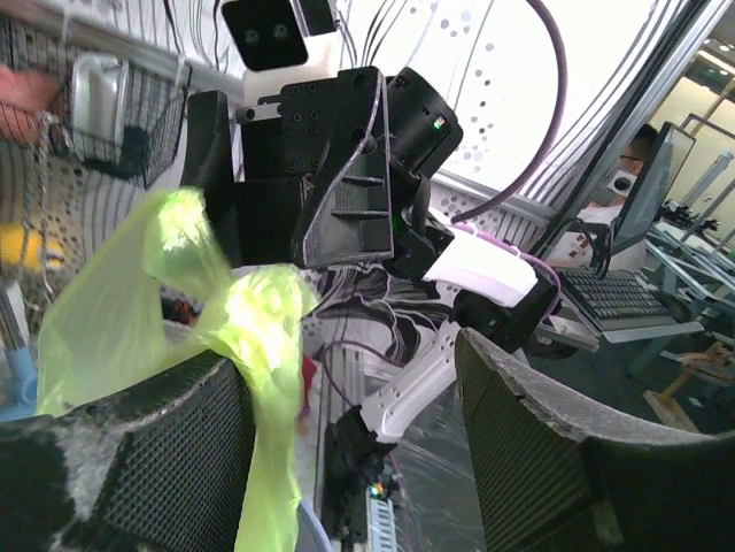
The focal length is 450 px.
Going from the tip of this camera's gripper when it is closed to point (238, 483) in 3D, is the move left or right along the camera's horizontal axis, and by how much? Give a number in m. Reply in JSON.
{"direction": "left", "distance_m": 0.032}

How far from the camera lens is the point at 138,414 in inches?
2.78

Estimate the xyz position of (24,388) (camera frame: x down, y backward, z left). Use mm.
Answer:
(131, -555, 431)

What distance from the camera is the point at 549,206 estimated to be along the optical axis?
2.743ft

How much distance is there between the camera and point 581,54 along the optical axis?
2.259 feet

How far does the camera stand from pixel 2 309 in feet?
1.696

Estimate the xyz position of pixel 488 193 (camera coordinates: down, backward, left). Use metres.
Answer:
(-0.165, -0.820, -0.224)

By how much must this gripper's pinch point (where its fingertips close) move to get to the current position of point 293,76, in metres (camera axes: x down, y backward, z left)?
(-0.127, -0.090, 0.038)

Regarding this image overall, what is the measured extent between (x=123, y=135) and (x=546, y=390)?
29.22 inches

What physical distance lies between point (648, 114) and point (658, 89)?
39 millimetres

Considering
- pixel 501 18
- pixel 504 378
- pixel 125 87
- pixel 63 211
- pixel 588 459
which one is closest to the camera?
pixel 588 459

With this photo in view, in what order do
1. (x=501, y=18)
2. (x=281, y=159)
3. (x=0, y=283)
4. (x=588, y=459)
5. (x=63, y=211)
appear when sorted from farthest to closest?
(x=63, y=211) > (x=501, y=18) > (x=0, y=283) > (x=281, y=159) > (x=588, y=459)

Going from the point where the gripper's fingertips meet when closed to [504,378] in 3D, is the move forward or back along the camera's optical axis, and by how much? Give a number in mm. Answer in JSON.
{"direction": "back", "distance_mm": 52}

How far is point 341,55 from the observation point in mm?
687

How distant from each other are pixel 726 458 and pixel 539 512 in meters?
0.042

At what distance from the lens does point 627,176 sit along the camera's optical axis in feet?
2.508

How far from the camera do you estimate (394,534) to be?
2.273 ft

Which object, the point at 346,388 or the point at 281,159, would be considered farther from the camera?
the point at 346,388

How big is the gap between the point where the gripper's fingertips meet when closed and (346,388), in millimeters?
791

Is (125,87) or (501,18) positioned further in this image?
(501,18)

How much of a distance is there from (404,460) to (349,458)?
0.181 meters

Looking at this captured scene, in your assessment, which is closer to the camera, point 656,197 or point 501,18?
point 501,18

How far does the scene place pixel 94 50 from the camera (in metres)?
0.642

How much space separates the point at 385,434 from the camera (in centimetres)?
62.2

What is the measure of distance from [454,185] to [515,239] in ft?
0.573

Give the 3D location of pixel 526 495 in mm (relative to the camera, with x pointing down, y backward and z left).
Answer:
(39, -82, -30)

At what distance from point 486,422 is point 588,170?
80.8cm
